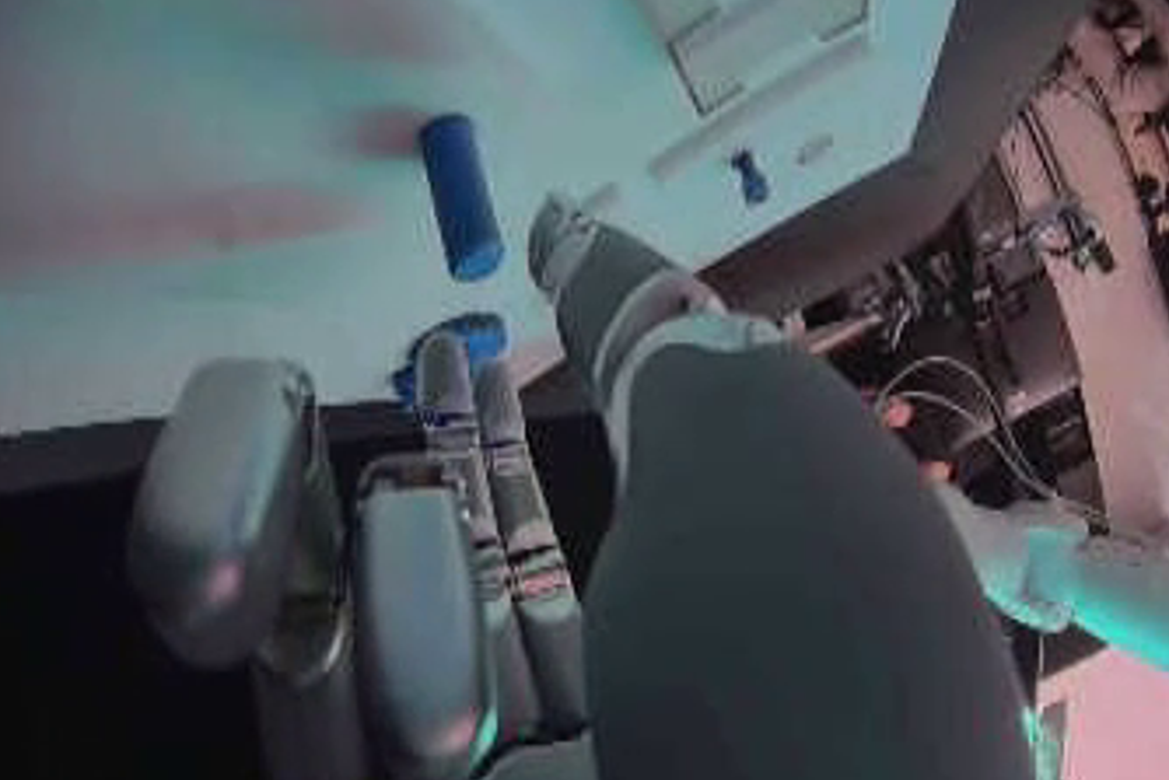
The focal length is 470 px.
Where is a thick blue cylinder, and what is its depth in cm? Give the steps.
Pixel: (463, 215)
Opposite edges: (443, 117), (480, 277)
Size in the image = sqrt((480 - 443)**2 + (277 - 117)**2) = 164 px
Physical size ~ 4.2 cm
Distance = focal length * physical size / size in the image = 470 * 4.2 / 164 = 12.0 cm
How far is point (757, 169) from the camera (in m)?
0.205
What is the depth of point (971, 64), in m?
0.194
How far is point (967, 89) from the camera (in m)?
0.219
